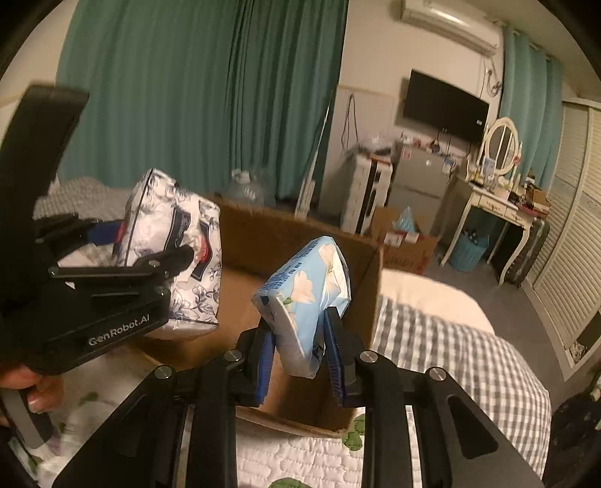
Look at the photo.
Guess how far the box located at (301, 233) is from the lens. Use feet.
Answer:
0.8 ft
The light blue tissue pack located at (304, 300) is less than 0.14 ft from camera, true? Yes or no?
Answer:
no
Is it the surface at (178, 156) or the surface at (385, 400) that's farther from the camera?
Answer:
the surface at (178, 156)
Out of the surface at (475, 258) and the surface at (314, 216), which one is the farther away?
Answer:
the surface at (314, 216)
